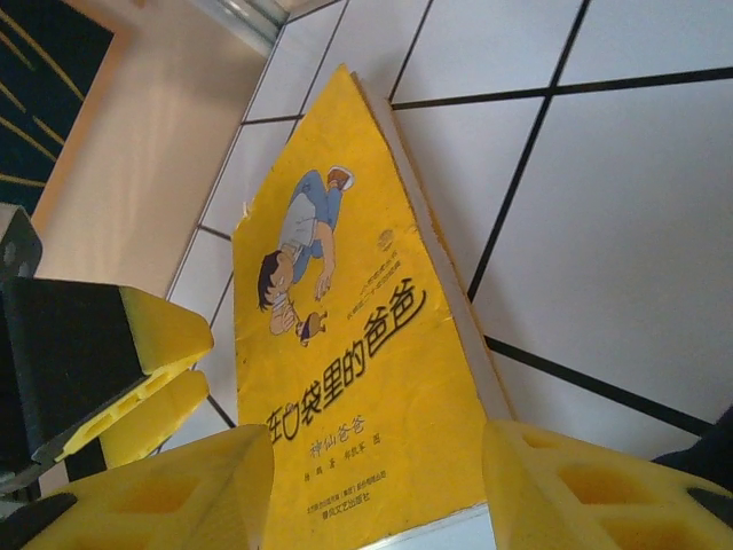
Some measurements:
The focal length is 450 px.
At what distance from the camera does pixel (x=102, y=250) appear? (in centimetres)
44.1 cm
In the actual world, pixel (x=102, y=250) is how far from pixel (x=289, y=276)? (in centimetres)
29.6 cm
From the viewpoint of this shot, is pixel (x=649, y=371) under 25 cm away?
Yes
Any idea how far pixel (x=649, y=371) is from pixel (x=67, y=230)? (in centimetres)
47.1 cm
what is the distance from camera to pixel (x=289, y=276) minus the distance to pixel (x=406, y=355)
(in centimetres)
7.9 cm
